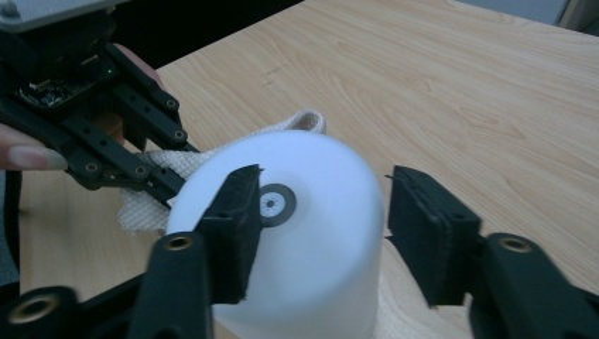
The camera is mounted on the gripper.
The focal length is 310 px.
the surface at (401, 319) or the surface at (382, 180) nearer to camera surface at (401, 319)
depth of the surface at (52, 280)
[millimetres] 250
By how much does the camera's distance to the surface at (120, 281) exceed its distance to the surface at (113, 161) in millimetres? 80
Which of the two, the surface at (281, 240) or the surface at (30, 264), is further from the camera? surface at (30, 264)
